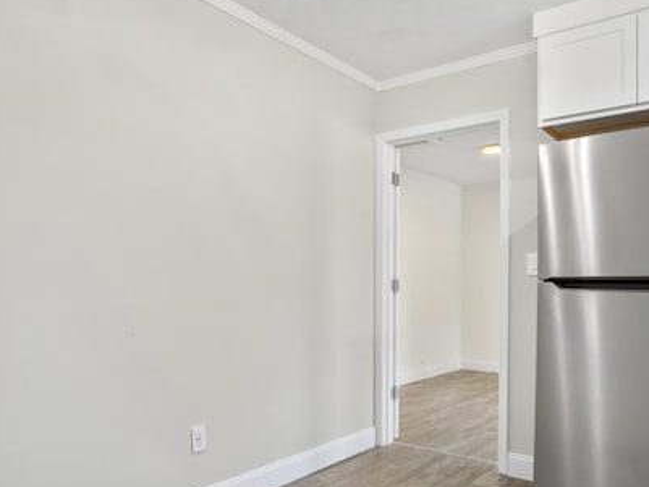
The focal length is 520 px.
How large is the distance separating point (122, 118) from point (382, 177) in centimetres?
175

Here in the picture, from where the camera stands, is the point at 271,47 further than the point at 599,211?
Yes

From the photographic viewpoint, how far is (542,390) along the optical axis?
1983 mm

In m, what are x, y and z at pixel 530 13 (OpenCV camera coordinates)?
(1.02, -1.13, 2.57)

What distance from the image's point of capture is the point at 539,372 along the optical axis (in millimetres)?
1994

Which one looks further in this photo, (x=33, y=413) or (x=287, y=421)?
(x=287, y=421)

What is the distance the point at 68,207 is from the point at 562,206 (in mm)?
1892

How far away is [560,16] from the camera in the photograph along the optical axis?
2432 millimetres

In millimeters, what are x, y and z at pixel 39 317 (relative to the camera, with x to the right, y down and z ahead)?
(-1019, 276, 1998)

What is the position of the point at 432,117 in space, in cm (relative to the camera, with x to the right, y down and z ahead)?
(70, -80, 333)

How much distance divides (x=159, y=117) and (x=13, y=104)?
548mm

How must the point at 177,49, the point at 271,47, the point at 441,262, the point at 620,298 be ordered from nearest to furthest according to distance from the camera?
the point at 620,298 < the point at 177,49 < the point at 271,47 < the point at 441,262

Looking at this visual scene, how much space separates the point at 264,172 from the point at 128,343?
111 centimetres

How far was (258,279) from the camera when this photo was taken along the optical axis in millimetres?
2766

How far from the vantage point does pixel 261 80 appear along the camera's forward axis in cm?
285

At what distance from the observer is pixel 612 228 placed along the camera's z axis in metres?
1.85

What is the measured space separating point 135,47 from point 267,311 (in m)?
1.35

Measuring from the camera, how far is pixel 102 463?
2120 millimetres

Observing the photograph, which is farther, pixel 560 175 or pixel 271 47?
pixel 271 47

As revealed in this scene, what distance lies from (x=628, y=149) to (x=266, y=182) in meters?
1.73

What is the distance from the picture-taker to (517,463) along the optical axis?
2795mm

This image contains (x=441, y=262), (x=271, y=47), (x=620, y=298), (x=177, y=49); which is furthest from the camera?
(x=441, y=262)

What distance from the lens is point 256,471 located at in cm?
267
